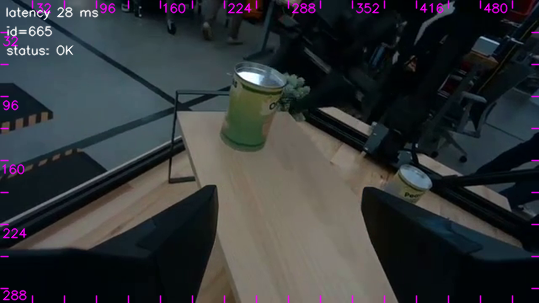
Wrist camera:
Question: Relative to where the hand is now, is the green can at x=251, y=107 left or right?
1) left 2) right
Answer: 1

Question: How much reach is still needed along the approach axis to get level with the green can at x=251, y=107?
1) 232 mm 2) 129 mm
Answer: 1

